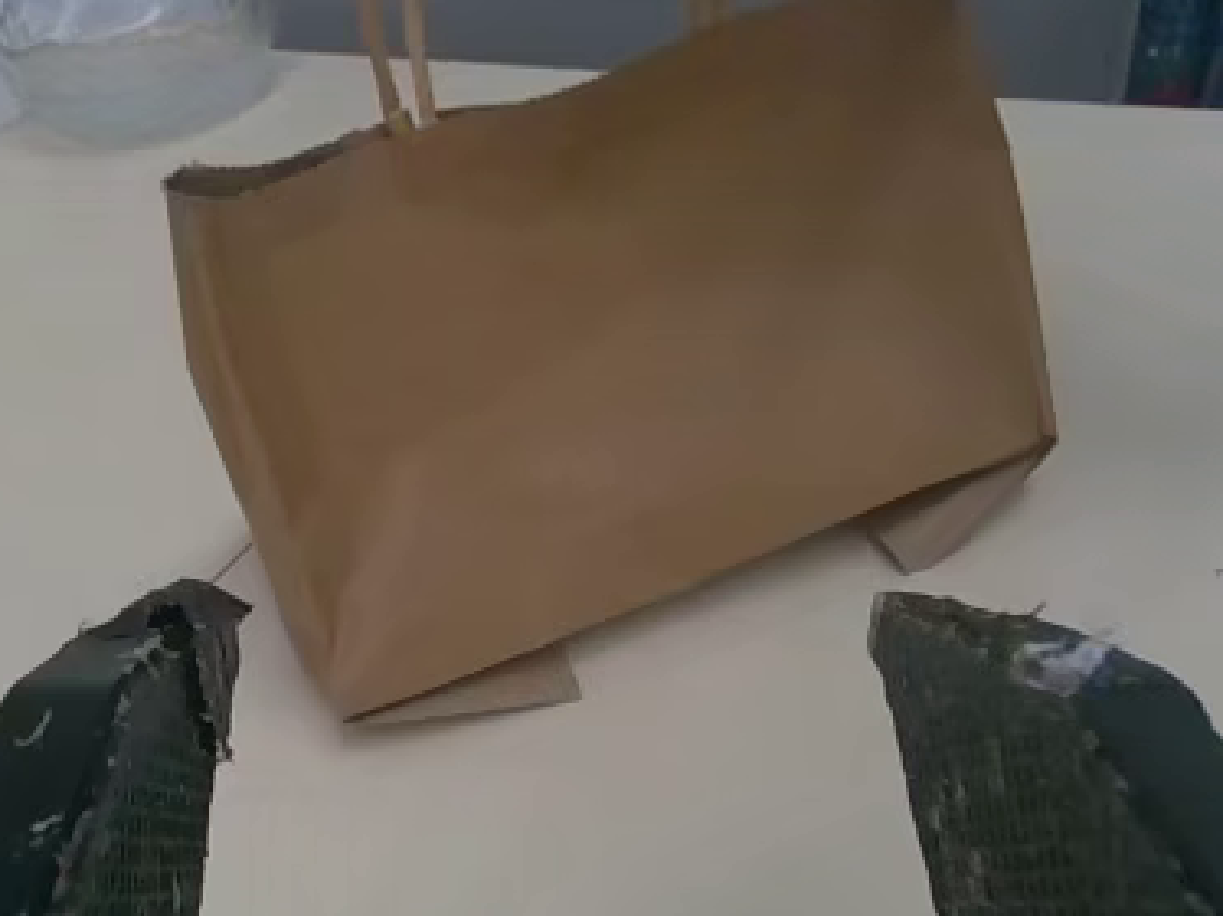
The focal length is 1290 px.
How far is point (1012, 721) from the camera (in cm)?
7.9
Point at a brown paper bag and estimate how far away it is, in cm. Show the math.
Pixel: (547, 361)
Endpoints: (217, 440), (1023, 226)
Span in the image = √((1023 − 217)² + (440 − 226)²) = 834 px
True span ≈ 20.6 cm
Distance from the camera = focal length × true span ÷ span in the image = 1290 × 20.6 ÷ 834 = 31.9 cm
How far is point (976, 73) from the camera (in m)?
0.311
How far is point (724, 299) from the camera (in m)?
0.311
